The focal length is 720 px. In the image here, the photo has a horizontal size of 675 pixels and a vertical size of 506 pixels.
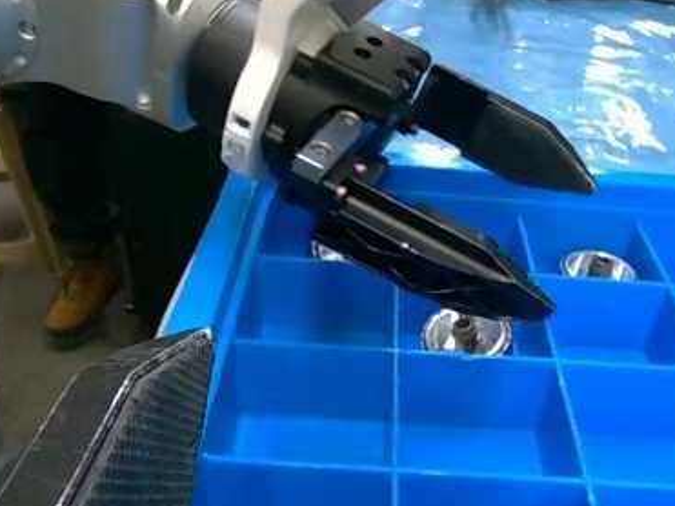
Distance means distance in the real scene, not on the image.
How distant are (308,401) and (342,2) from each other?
0.13 meters

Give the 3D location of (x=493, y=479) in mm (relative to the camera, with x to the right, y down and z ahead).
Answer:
(44, 64, 196)

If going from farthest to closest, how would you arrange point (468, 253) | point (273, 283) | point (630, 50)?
1. point (630, 50)
2. point (273, 283)
3. point (468, 253)

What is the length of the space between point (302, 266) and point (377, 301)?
0.105ft

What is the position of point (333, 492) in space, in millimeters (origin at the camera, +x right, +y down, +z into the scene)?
(-1, 69, 203)

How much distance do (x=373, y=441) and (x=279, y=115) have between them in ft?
0.38

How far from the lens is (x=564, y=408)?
0.736 feet

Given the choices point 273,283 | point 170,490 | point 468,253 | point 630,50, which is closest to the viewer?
point 170,490

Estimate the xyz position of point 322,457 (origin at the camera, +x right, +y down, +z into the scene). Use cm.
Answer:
(-0.5, 7.0, 23.9)

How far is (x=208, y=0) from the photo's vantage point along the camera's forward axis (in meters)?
0.24

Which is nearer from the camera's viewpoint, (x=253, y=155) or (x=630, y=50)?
(x=253, y=155)

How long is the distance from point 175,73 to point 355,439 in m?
0.14

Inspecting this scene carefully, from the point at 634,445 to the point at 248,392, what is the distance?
0.14 metres

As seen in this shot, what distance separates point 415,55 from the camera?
0.25 meters

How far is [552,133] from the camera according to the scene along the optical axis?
0.27 metres

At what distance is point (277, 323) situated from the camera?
11.27 inches

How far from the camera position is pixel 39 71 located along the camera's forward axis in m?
0.25

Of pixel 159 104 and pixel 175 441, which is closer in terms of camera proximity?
pixel 175 441

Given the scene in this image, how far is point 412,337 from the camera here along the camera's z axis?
0.921 feet

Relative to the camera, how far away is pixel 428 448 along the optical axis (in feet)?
0.79

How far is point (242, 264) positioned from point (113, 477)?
0.647 ft

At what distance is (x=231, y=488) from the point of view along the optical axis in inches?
8.01

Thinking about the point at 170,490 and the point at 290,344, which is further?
the point at 290,344
